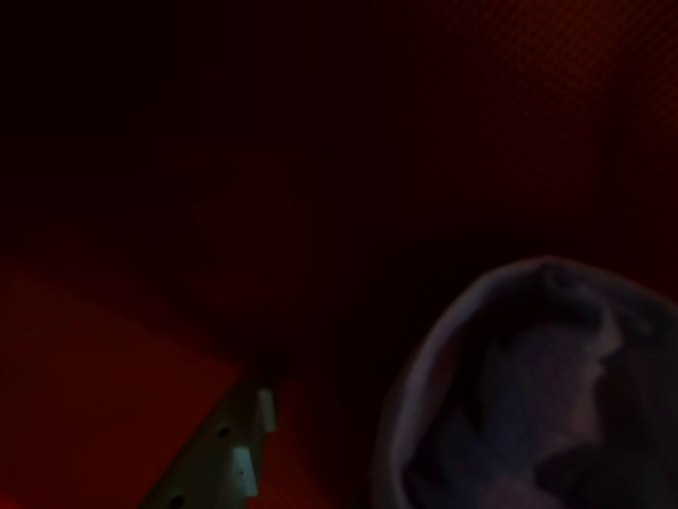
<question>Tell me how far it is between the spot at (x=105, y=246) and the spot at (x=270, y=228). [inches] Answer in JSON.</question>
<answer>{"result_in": 2.1}</answer>
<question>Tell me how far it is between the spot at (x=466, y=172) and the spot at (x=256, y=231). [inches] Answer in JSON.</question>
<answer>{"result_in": 2.4}</answer>
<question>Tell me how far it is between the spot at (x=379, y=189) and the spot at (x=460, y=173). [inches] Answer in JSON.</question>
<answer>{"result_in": 0.8}</answer>
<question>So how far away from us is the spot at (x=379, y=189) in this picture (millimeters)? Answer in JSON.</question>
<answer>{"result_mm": 103}</answer>
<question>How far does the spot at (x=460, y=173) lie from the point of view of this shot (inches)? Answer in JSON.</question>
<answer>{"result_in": 3.9}</answer>
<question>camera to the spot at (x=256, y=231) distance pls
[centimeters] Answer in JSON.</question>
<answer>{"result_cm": 11.3}</answer>
